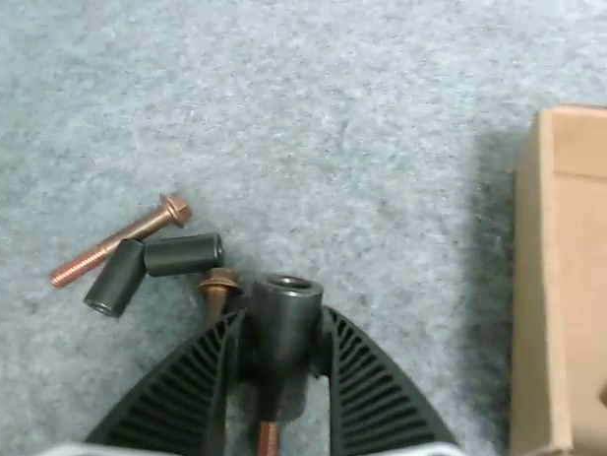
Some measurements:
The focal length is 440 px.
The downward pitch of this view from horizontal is 55°.
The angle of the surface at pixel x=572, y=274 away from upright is 89°.
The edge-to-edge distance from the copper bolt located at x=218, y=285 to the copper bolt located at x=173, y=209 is 3.3cm.
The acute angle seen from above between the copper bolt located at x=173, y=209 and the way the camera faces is 54°.
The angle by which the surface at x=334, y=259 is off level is 0°.
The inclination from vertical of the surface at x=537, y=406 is 2°.
